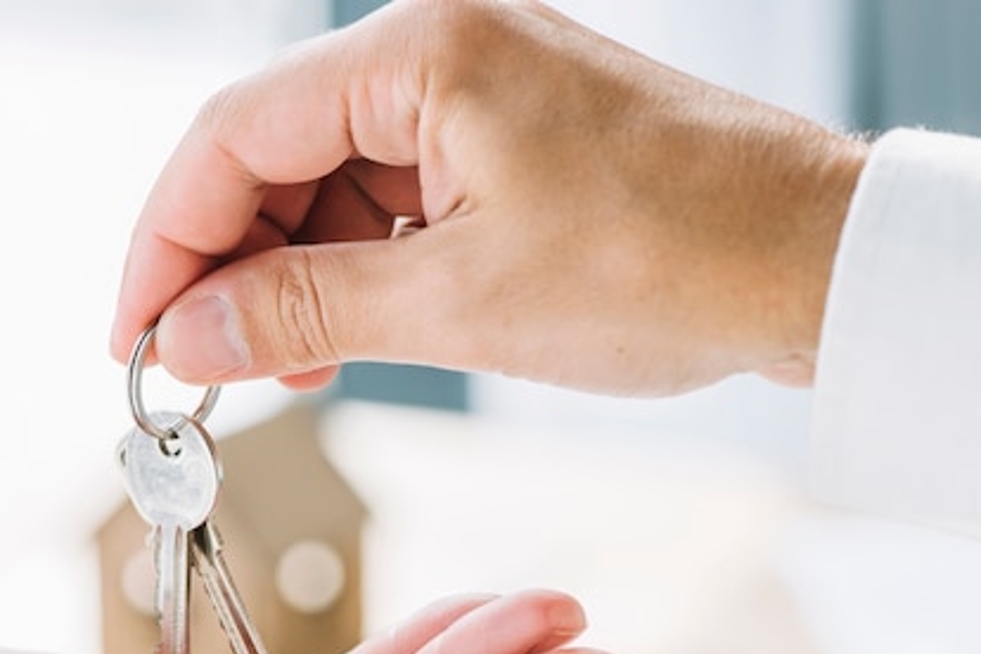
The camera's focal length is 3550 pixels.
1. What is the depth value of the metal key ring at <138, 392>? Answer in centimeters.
73 cm from the camera.
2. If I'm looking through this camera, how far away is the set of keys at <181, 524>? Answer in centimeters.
The camera is 74 cm from the set of keys at <181, 524>.
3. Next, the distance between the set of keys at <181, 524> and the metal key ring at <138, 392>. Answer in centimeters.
It comes to 3 cm.
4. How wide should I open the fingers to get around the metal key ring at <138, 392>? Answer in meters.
It measures about 0.02 m.
